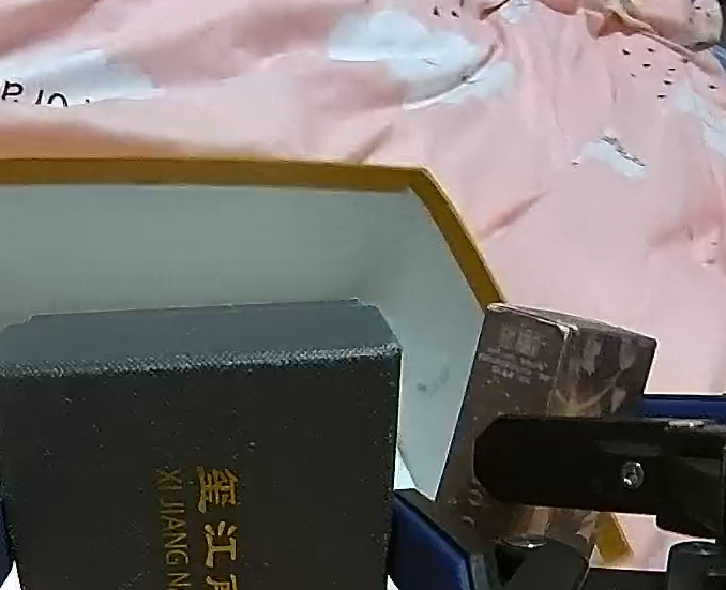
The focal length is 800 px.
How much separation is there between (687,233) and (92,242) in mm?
516

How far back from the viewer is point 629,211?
0.630 meters

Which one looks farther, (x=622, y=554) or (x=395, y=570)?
(x=622, y=554)

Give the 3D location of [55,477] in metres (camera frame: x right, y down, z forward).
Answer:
(-0.051, 0.031, 0.125)

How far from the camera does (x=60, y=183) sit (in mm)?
308

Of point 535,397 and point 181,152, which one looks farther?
point 181,152

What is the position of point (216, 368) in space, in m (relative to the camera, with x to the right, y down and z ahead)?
(-0.023, 0.012, 0.125)

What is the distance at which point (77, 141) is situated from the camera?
45.8cm

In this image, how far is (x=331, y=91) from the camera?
616mm

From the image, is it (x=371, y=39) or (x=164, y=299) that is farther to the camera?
(x=371, y=39)

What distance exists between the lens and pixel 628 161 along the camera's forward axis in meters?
0.757

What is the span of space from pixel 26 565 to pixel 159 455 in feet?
0.114

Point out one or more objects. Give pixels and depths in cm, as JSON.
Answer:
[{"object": "open mustard-yellow cardboard box", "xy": [455, 230], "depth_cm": 38.6}, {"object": "dark grey gift box", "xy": [192, 486], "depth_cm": 12.9}, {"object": "bed", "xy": [95, 25], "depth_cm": 56.3}]

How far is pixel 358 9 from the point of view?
72.9cm

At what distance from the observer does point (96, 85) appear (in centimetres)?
53.8

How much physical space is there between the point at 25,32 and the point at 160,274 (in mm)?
279

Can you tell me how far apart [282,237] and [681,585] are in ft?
1.065

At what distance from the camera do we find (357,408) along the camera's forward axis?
13.1 centimetres
